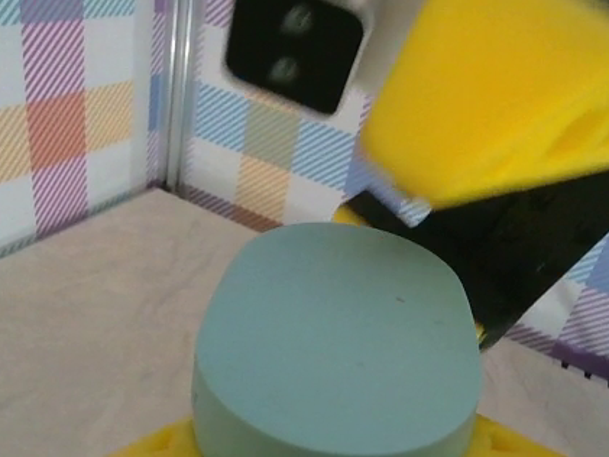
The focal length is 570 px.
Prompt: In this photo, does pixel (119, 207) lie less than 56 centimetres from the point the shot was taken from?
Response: no

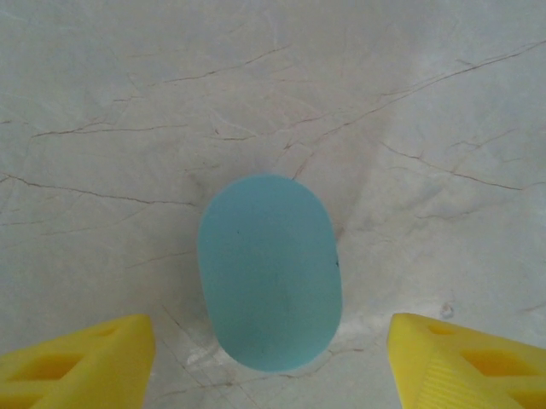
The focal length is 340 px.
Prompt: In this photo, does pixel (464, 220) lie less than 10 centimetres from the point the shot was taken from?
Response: no

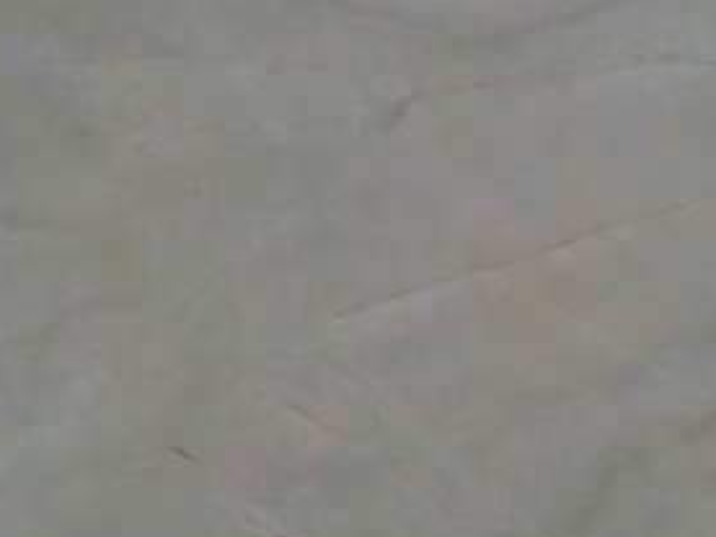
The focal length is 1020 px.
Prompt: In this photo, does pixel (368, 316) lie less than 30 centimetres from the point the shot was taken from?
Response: yes

